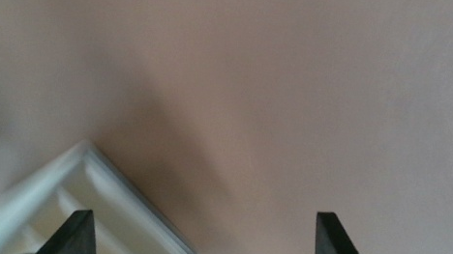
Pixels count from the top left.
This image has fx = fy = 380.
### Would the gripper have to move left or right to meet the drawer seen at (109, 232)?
left

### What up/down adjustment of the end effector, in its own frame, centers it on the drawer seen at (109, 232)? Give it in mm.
180 mm down

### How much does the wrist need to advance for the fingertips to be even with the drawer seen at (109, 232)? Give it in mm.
373 mm

